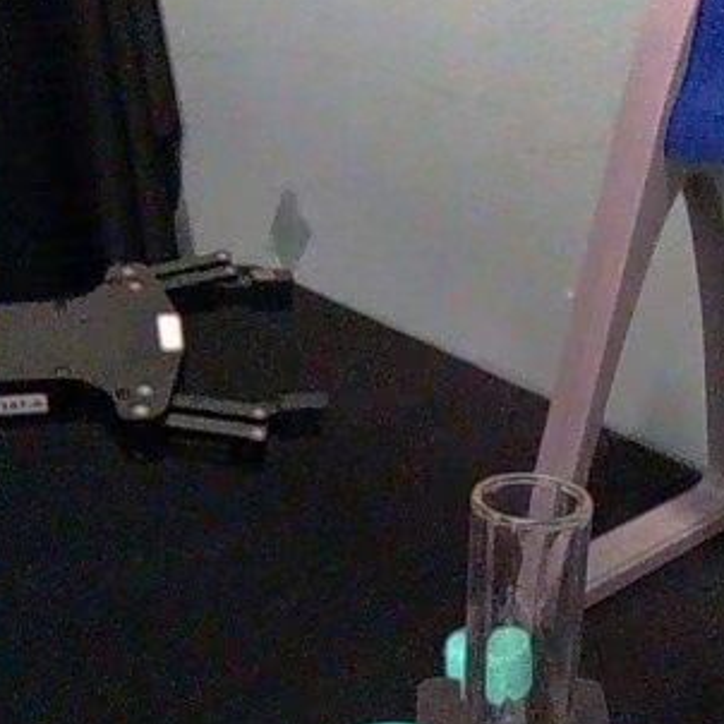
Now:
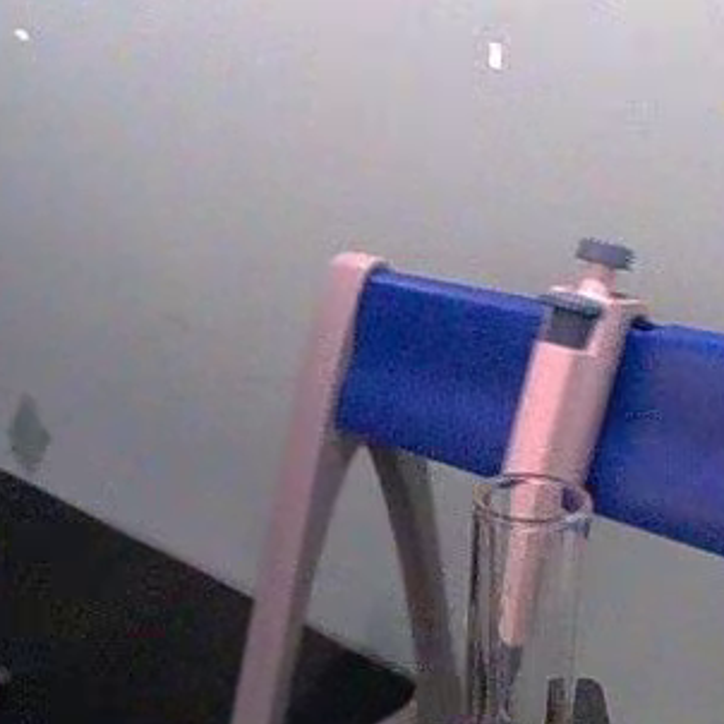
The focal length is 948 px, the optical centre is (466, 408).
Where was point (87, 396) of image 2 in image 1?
[350, 186]
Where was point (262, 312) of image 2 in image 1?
[543, 76]
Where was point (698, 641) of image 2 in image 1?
out of view
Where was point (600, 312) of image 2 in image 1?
out of view
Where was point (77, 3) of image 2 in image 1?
out of view
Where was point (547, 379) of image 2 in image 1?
out of view
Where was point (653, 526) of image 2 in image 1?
out of view
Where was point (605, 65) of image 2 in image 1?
out of view
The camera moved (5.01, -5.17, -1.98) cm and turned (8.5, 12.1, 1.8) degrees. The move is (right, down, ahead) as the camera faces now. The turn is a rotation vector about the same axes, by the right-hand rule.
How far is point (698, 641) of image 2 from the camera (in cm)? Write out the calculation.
In image 1: out of view, so can't triangulate
Estimated depth ≈ 45.7 cm
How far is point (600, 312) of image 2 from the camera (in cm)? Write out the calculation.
In image 1: out of view, so can't triangulate
Estimated depth ≈ 29.9 cm
